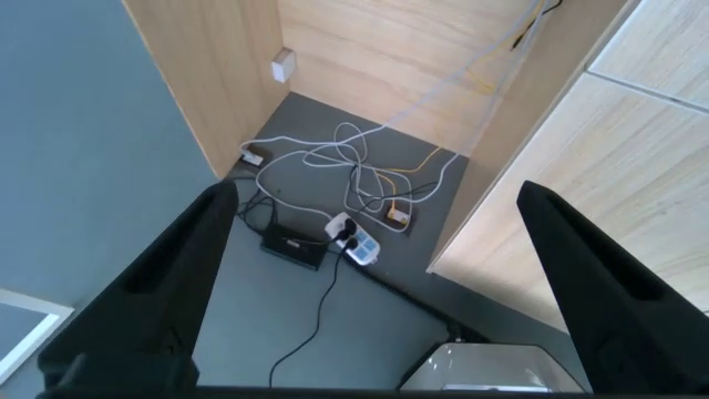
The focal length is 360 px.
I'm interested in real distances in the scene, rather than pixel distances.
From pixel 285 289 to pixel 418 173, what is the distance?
54.2 cm

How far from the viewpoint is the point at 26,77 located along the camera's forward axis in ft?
4.037

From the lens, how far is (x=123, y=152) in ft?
3.836

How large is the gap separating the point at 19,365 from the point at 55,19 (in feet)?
5.006

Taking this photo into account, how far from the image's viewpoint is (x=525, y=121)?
592mm

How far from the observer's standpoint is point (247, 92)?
109.3 centimetres

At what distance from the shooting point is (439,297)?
103.9 cm

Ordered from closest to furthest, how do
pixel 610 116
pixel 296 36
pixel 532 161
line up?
pixel 610 116 → pixel 532 161 → pixel 296 36

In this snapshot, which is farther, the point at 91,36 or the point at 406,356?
the point at 91,36

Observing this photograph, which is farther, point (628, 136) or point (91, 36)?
point (91, 36)

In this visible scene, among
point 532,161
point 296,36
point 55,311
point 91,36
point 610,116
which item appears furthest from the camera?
point 91,36

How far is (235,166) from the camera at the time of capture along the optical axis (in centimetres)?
116.7

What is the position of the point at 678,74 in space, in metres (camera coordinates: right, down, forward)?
(0.332, -0.136, 0.389)

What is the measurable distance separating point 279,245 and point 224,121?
38.3 centimetres

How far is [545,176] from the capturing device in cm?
57.4

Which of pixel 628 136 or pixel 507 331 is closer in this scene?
pixel 628 136

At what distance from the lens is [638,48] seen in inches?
15.05

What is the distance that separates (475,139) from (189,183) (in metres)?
0.887

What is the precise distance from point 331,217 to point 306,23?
0.567 metres

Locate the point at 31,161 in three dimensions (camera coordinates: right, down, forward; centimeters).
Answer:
(-98.8, -13.7, 113.2)

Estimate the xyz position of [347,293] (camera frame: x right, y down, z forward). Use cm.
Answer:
(-2.5, 24.0, 103.2)

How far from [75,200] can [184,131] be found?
14.48 inches

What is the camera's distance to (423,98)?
111.5 centimetres
